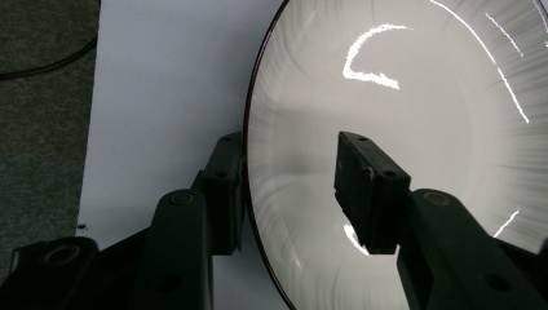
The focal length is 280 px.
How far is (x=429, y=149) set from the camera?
14.9 cm

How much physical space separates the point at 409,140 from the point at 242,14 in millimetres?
100

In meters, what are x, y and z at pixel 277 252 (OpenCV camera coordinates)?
(0.001, 0.039, 0.113)

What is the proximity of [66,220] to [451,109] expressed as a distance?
0.770m

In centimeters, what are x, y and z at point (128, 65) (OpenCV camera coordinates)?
(-5.3, -3.3, 10.1)

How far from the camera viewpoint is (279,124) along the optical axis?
11.8 centimetres

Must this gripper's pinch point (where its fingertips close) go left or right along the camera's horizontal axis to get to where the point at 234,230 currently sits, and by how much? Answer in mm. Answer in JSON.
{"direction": "left", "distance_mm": 21}

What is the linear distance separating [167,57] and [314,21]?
2.31 inches

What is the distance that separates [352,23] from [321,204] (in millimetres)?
81

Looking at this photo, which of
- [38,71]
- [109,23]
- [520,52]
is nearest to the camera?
[109,23]

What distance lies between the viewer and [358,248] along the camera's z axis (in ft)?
0.439

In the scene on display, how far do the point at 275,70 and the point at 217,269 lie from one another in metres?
0.084

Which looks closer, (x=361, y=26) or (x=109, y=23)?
(x=109, y=23)

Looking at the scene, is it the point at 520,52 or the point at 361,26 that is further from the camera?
the point at 520,52

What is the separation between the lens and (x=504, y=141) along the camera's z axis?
0.520 ft

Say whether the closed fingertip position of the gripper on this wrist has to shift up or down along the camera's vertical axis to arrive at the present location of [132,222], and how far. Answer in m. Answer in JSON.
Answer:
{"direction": "down", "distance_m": 0.018}

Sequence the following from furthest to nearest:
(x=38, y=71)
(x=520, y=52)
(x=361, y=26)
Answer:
1. (x=38, y=71)
2. (x=520, y=52)
3. (x=361, y=26)

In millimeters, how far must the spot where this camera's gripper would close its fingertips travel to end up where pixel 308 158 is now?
13

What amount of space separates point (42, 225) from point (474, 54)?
813 millimetres

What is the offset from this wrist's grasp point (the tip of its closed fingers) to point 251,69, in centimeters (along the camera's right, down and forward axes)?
(-1.9, -4.3, 0.3)

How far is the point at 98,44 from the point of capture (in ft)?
0.322

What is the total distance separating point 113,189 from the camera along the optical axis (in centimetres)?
10.1

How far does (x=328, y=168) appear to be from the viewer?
0.418 ft

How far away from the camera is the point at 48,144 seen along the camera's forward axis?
0.620 meters

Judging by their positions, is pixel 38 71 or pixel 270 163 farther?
pixel 38 71

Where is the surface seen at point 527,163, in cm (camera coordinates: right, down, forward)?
(14.2, 0.5, 15.5)

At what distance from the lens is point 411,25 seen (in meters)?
0.135
